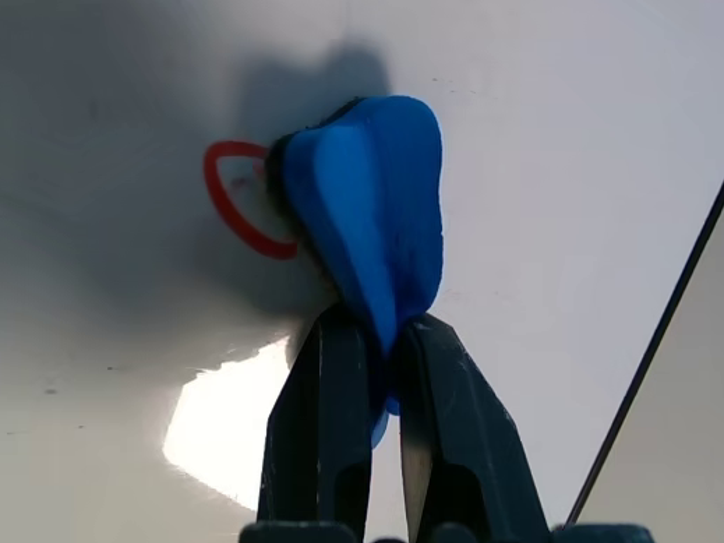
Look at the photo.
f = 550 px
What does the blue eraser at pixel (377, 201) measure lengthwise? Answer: 42mm
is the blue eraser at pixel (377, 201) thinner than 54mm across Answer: yes
